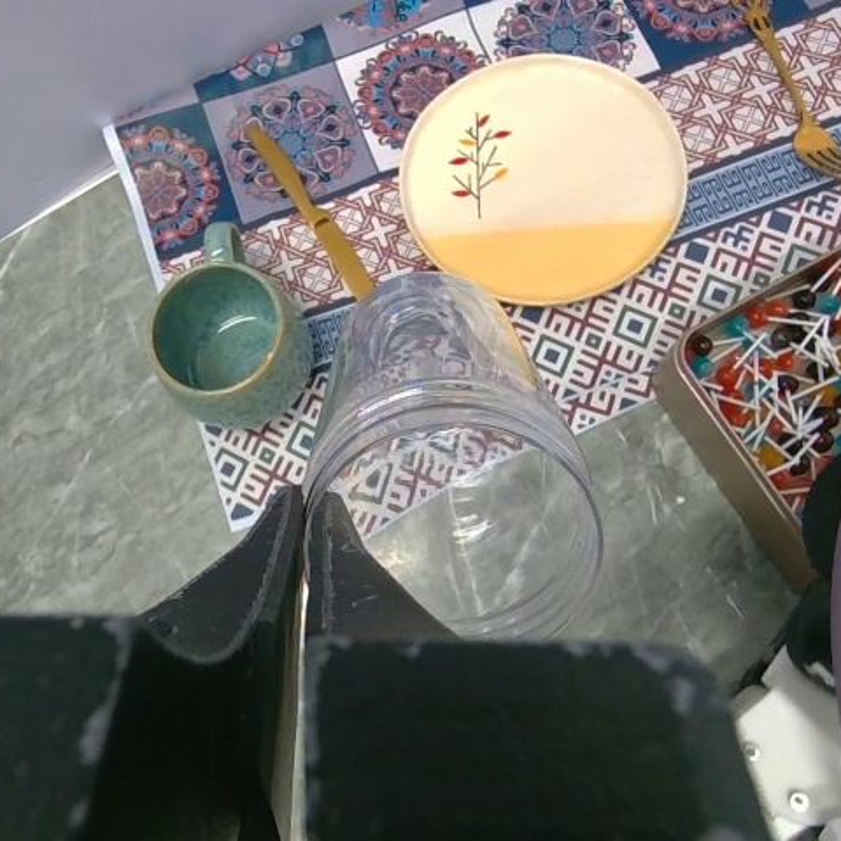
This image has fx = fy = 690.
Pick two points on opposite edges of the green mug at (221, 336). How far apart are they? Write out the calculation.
Actual size ≈ 11.3 cm
Opposite edges: (177, 277), (279, 412)
Size in the image = sqrt((279 - 177)^2 + (412 - 277)^2) = 169 px
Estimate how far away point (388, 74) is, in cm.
55.8
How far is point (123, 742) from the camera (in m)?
0.036
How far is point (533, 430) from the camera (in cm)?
14.5
